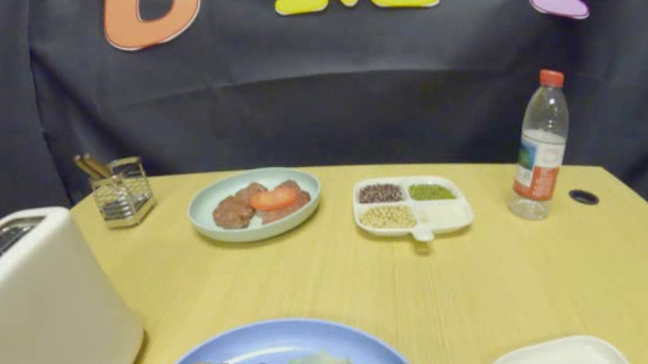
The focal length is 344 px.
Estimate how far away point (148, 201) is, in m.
0.535
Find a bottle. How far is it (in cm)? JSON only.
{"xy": [539, 146], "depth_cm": 37.8}
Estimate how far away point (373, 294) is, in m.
0.334
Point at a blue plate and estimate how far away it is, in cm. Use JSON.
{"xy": [250, 347], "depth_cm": 25.6}
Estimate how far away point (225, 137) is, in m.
0.737
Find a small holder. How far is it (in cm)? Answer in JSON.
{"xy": [119, 191], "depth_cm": 45.4}
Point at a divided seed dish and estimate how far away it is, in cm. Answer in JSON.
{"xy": [412, 205], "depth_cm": 46.6}
